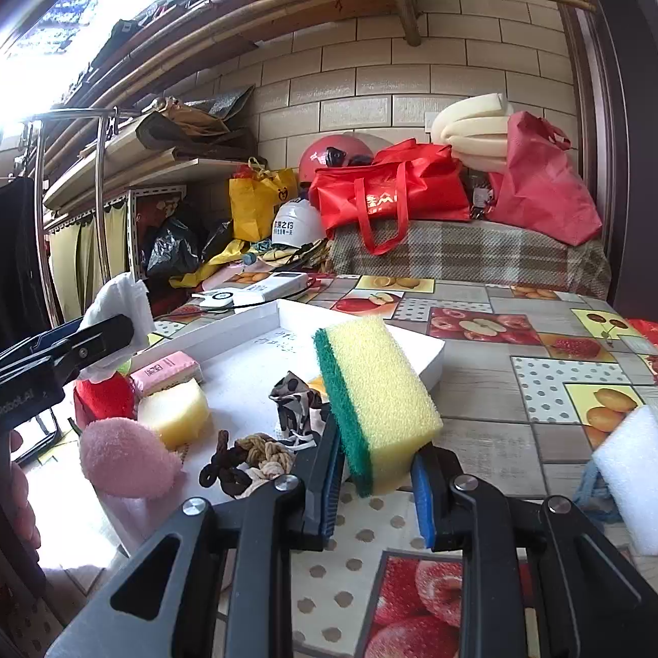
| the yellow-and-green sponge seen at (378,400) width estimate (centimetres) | 3.0 |
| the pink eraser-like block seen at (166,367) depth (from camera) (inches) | 10.3 |
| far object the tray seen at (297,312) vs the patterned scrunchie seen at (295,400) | tray |
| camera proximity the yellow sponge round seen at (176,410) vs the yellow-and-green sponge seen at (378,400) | yellow-and-green sponge |
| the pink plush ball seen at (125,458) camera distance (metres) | 0.132 |
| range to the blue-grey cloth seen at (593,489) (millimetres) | 141 |
